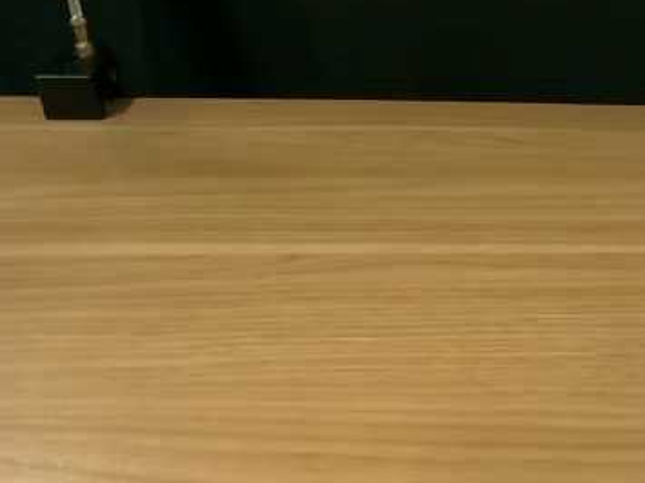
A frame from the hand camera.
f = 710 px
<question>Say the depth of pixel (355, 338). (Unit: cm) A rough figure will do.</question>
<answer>Looks like 35 centimetres.</answer>
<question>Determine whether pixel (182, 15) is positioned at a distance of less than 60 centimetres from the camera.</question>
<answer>No.</answer>
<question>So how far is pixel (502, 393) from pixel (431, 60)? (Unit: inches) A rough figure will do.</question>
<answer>It comes to 18 inches.</answer>
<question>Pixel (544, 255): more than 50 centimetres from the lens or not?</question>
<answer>No.</answer>
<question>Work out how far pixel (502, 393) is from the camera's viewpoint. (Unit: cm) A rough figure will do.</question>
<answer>It's 31 centimetres away.</answer>
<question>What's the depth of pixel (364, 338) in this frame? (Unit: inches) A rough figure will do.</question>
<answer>Estimated at 14 inches.</answer>
